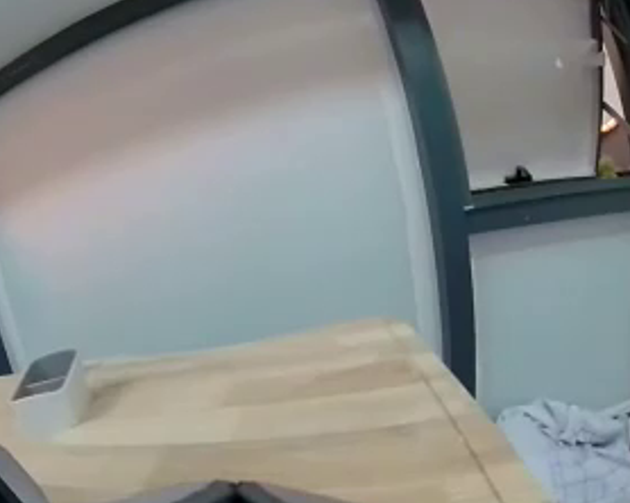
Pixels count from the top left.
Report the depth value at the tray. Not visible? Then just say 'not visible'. ~0.384 m
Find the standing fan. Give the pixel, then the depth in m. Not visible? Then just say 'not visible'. not visible
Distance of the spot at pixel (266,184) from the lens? ~1.022 m
